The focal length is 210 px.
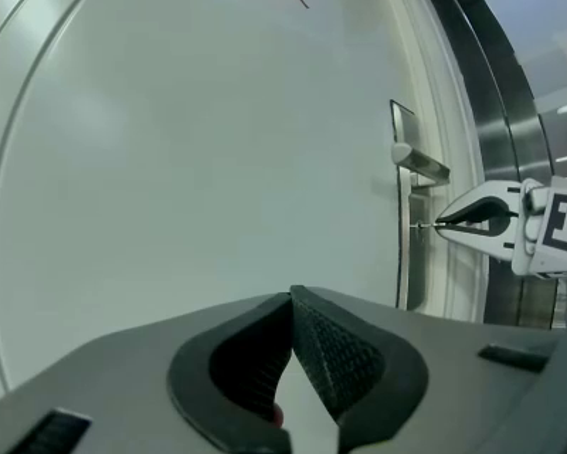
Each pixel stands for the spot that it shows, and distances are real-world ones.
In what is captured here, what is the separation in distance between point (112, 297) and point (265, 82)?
0.764ft

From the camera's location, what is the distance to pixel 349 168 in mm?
235

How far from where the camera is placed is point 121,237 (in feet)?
0.450

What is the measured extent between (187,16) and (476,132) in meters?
0.707

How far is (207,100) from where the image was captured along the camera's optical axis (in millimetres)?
160

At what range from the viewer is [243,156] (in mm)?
178

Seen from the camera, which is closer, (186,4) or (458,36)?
(186,4)

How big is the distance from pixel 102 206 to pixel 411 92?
480 mm

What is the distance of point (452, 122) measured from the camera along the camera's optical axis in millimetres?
303

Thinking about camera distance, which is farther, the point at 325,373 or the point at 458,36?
the point at 458,36

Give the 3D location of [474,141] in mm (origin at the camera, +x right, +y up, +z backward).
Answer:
(495, 201, -407)

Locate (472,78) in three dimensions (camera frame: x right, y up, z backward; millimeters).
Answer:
(579, 421, -411)

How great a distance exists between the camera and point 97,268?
5.09 inches

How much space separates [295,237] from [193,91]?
0.163m

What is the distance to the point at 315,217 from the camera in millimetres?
214

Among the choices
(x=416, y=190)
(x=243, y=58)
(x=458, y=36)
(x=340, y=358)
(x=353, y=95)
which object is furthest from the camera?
(x=458, y=36)

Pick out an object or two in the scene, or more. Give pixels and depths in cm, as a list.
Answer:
- plate (404, 253): 27.6 cm
- key (423, 226): 28.8 cm

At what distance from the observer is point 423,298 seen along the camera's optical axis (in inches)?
11.76
